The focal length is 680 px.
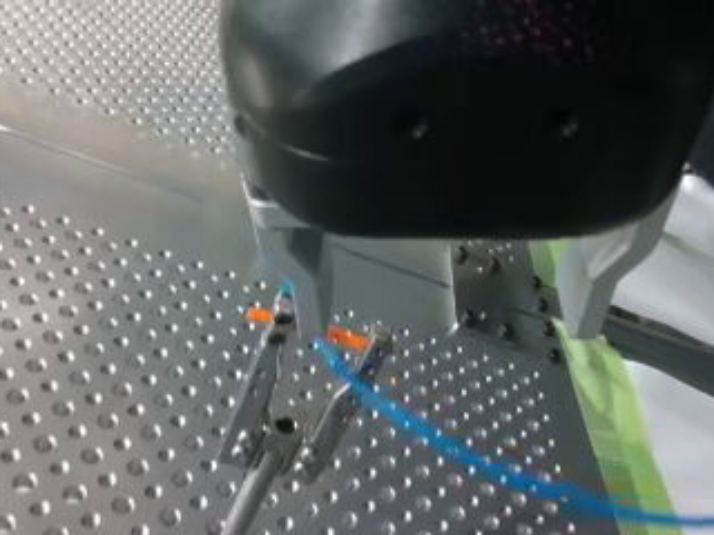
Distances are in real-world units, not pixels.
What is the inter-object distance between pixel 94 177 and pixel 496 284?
301 millimetres

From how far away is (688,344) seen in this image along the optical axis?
593mm

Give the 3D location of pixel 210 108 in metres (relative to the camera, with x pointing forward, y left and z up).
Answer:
(0.587, 0.123, 0.134)

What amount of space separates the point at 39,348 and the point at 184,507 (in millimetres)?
109

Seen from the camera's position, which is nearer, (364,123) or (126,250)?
(364,123)

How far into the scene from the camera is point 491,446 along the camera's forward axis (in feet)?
1.303

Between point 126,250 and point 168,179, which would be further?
point 168,179

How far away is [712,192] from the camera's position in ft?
3.153

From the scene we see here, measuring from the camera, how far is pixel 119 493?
0.296 meters

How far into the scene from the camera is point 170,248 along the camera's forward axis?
1.415 feet

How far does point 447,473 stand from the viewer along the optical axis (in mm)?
368

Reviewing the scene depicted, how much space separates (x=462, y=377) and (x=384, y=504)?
12.1 cm

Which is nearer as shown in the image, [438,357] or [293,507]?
[293,507]

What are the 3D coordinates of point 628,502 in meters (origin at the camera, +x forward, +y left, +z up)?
(0.403, -0.166, -0.144)

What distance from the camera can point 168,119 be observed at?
1.798ft

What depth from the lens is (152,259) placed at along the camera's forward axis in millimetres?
417

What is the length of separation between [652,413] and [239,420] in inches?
15.09
